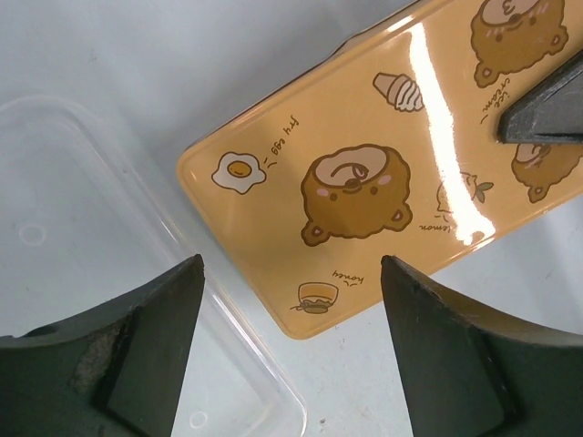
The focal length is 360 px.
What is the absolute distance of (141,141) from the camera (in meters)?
0.197

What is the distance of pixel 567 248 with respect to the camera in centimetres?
37.5

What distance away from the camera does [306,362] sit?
25.5 cm

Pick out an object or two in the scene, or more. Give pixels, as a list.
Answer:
- lid (383,172)
- clear plastic tray (91,228)

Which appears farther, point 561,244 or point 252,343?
point 561,244

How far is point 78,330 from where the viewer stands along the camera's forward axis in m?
0.074

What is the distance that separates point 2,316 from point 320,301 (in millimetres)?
163

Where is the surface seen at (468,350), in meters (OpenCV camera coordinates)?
(0.037, 0.027, 0.074)

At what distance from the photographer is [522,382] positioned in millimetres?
57

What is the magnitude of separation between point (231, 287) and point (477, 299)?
23.1 centimetres

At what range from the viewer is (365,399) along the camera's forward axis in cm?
28.1

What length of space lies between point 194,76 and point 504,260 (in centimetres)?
31.1

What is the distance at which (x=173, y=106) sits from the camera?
20.2 centimetres

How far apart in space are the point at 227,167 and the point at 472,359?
12.8 centimetres

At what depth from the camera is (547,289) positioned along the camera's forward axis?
36.7 cm

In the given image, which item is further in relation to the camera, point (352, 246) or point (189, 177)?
point (352, 246)

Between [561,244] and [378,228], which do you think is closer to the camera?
[378,228]

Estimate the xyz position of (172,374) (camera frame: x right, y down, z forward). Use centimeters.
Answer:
(-3.9, 4.9, 11.4)
